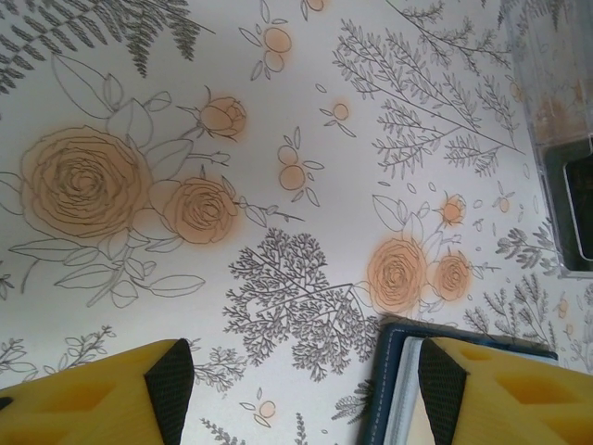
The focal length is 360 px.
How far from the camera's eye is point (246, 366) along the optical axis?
0.153 m

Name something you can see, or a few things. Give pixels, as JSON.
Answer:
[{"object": "clear box", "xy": [556, 139]}]

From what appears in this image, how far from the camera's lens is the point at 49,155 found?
0.122 m

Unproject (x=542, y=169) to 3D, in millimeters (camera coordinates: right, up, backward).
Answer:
(169, 38, -249)

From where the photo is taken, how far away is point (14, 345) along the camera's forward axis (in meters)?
0.117

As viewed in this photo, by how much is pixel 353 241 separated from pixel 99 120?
11.9 cm

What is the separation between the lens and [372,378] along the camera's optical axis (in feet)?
0.600

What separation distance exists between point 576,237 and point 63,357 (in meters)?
0.300

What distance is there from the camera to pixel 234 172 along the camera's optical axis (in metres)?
0.151

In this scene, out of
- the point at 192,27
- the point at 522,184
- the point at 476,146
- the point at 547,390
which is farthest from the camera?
the point at 522,184

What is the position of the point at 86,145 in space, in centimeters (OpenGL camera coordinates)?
(-7.5, 2.8, -12.7)

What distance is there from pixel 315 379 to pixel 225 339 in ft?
0.161

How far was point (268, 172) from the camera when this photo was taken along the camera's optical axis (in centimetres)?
15.8

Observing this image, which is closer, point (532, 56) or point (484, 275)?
point (484, 275)

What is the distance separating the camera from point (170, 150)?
5.49 inches

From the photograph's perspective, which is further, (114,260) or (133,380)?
(114,260)

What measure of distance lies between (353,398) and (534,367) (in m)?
0.123

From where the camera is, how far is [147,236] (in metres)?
0.135
